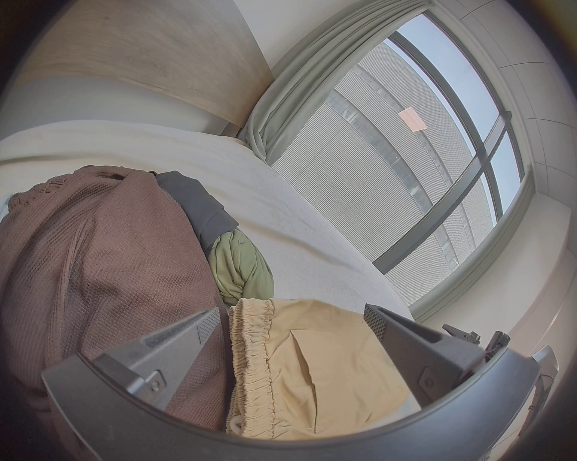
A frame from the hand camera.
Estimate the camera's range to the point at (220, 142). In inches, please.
approx. 24.2 inches
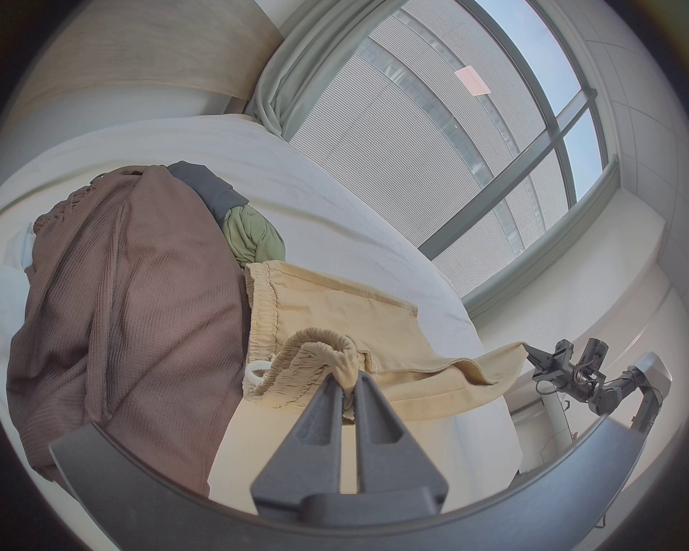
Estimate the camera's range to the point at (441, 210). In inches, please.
approx. 51.2 inches
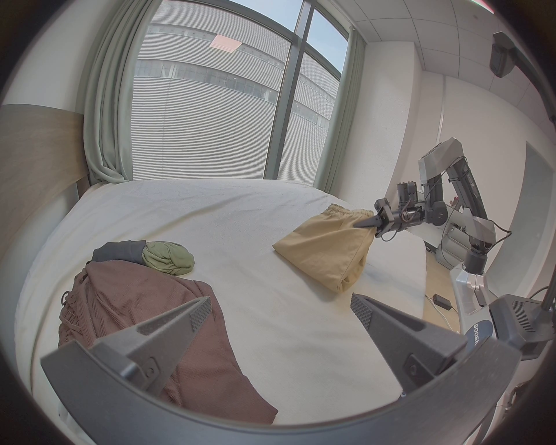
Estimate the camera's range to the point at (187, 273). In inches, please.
approx. 12.2 inches
